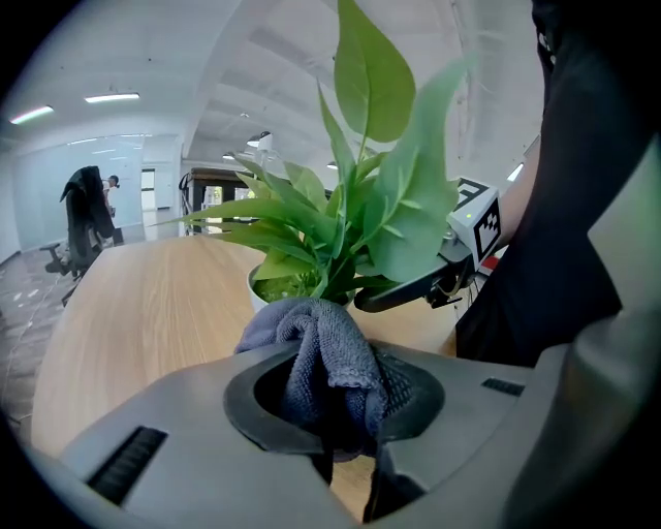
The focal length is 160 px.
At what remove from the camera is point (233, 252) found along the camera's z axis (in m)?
0.420

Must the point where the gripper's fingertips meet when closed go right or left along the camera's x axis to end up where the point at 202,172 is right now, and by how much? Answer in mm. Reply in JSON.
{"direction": "left", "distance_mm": 540}

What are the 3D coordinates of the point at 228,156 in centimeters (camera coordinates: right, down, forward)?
(-342.3, -366.3, 415.0)

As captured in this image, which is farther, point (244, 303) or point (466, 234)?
point (244, 303)

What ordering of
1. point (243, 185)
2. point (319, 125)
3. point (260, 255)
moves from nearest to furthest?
point (260, 255) → point (243, 185) → point (319, 125)

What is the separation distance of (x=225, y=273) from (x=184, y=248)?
0.784 ft

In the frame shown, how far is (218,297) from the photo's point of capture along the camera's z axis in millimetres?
238

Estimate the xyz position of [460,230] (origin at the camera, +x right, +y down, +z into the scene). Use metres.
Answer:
(0.124, -0.031, 0.120)

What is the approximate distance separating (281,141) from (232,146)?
1.656m

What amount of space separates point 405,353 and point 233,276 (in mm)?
342

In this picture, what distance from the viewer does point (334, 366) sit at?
68 millimetres

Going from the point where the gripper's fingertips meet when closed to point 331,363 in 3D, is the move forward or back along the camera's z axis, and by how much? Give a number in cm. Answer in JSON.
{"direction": "back", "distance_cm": 4.0}

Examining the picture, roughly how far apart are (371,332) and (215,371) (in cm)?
22.8

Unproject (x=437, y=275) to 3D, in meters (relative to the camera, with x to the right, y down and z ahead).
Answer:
(0.104, 0.011, 0.133)

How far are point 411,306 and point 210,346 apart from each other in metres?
0.375

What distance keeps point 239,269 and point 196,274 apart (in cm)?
9.7

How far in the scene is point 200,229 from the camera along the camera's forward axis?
59.4 centimetres

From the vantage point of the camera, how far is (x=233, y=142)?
3838mm

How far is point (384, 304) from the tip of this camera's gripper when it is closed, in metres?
0.055

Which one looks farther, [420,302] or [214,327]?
[420,302]

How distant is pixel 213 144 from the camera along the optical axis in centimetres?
369.2

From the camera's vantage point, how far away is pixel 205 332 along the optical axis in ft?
0.554

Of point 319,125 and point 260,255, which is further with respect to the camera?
point 319,125

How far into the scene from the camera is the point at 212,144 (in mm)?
3676

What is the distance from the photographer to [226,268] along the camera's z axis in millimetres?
332

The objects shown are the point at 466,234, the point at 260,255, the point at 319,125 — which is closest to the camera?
the point at 466,234

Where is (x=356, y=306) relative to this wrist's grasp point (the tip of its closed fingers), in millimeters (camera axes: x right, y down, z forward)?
(19, -12, 36)
